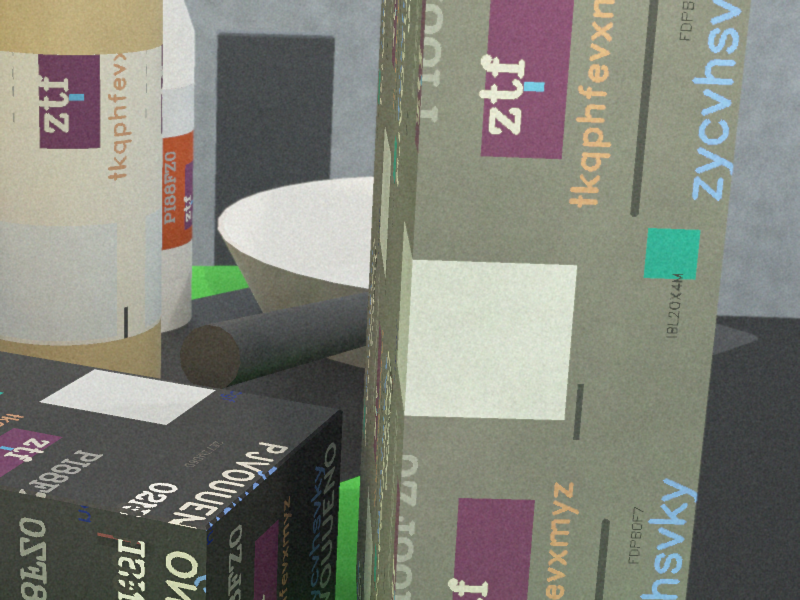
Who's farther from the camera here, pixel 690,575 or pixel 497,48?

pixel 690,575

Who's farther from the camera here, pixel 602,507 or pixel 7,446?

pixel 7,446

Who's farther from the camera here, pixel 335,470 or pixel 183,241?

pixel 183,241

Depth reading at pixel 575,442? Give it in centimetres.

about 31.0 cm

